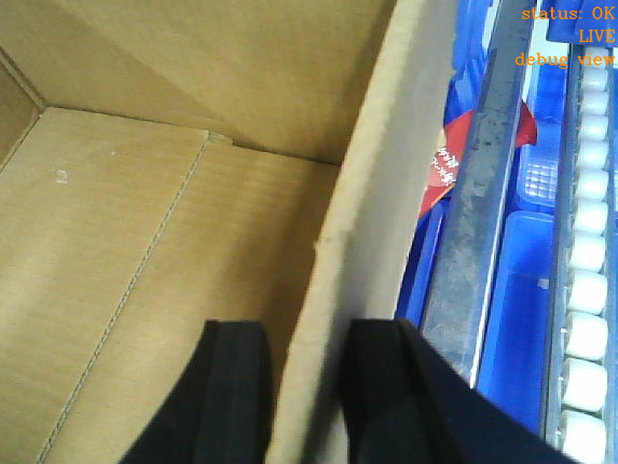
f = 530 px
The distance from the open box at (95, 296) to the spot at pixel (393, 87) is 26.0 cm.
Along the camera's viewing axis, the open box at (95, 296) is 31.3 cm out.
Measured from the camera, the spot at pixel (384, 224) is 12.8 cm away.
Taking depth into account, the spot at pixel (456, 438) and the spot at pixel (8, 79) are 38.8 cm apart.
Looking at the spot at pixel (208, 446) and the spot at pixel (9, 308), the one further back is the spot at pixel (9, 308).
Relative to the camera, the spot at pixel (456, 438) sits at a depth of 6.9 cm.
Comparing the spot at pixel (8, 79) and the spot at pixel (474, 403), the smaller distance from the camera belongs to the spot at pixel (474, 403).
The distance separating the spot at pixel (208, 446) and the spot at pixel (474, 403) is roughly 3.8 cm.
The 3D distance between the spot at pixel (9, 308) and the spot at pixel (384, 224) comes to 27.4 cm.
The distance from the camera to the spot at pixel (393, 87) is 10.4 cm.
